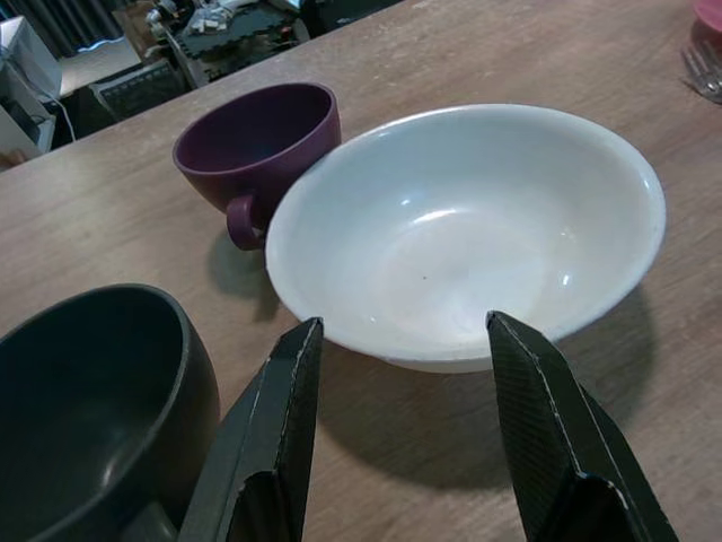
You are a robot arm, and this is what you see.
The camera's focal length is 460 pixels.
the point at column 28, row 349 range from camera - 177 millimeters
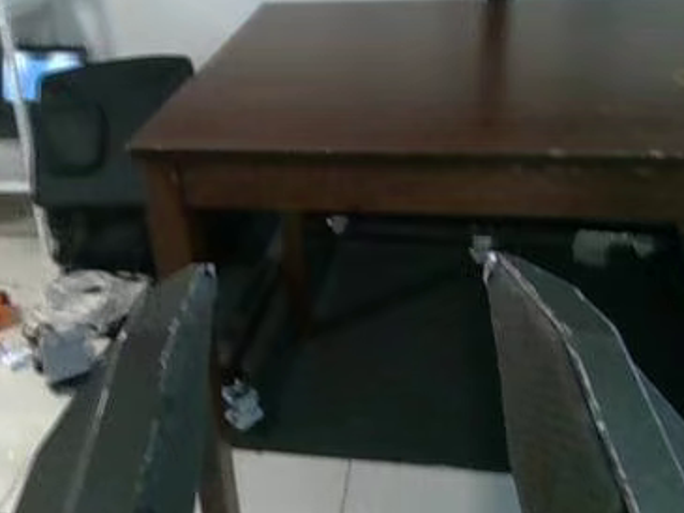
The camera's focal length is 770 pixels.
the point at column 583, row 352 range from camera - 81 millimeters
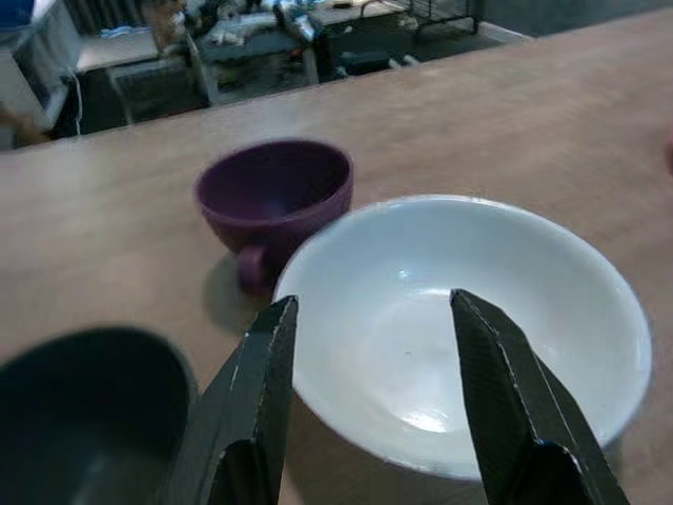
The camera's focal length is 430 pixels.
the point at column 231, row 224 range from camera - 226 millimeters
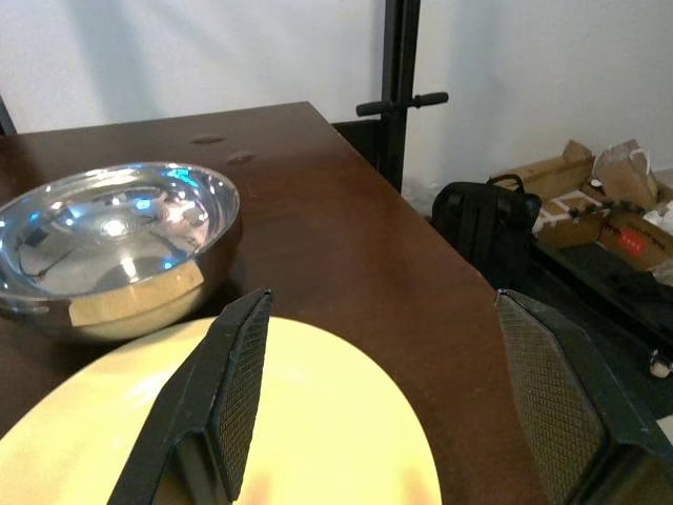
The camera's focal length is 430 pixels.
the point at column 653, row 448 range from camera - 66 millimeters
